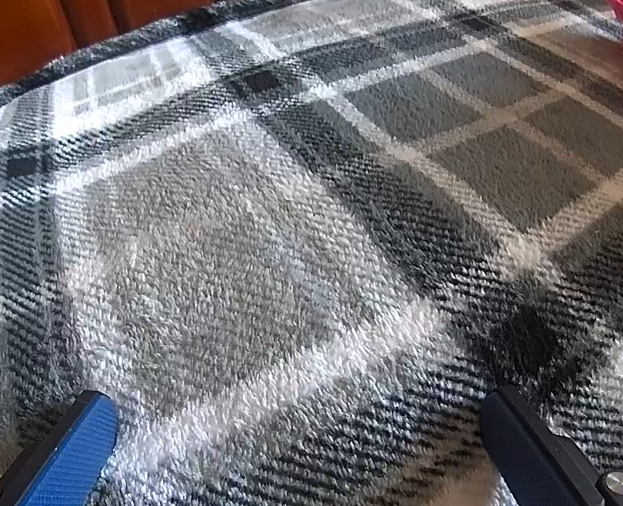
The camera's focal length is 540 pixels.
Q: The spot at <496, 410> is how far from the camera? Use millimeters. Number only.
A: 97
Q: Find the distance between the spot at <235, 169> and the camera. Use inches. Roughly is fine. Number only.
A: 8
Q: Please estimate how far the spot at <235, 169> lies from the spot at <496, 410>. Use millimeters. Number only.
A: 138
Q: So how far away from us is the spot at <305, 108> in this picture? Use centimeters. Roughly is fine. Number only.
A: 22
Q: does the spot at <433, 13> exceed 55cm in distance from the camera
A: No
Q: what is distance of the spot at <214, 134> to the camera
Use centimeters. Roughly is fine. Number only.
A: 21
